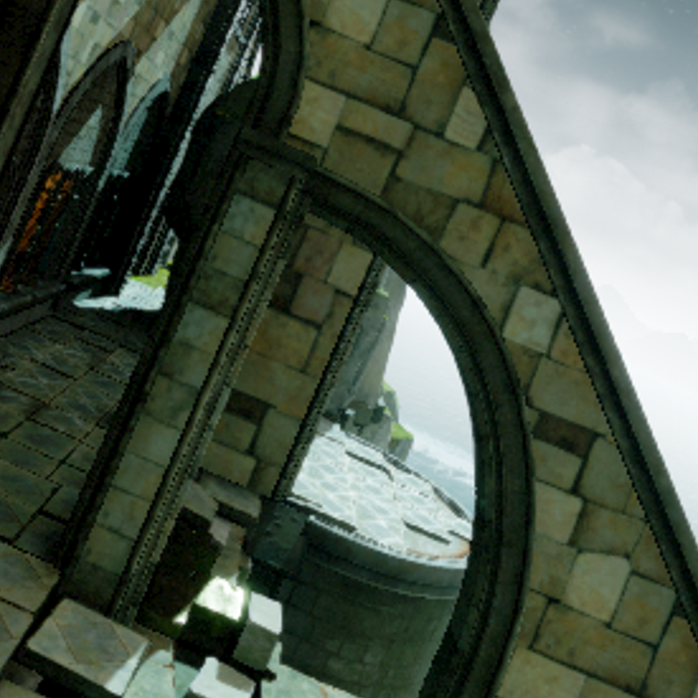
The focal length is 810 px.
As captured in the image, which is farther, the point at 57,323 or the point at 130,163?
the point at 130,163

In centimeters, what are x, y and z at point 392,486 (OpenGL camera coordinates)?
(76, -243, -1631)

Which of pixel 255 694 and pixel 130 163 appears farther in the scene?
pixel 130 163

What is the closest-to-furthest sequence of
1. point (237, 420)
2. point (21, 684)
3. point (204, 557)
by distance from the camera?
point (21, 684), point (204, 557), point (237, 420)

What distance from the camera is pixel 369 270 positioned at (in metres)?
11.9

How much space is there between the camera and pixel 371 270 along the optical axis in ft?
39.2

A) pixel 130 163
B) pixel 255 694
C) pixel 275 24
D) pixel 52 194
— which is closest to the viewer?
pixel 275 24

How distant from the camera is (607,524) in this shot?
27.5 feet

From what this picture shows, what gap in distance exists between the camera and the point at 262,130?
24.6ft

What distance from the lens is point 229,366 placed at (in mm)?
7970

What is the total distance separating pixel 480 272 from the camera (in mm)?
7867

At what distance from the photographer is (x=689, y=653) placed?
28.3 ft

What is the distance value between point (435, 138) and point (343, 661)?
8824mm

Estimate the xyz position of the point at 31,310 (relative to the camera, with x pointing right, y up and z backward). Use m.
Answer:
(-5.90, 0.76, -14.87)

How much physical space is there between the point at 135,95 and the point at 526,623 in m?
12.1

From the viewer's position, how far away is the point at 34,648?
23.3 ft

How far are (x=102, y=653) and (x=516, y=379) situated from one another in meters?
4.40

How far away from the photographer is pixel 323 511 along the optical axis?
43.5 ft

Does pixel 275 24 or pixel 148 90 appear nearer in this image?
pixel 275 24

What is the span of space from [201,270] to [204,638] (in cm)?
406

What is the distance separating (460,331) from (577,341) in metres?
1.09

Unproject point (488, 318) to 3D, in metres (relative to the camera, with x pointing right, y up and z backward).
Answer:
(1.31, 0.35, -7.94)

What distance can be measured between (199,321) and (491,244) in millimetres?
2875
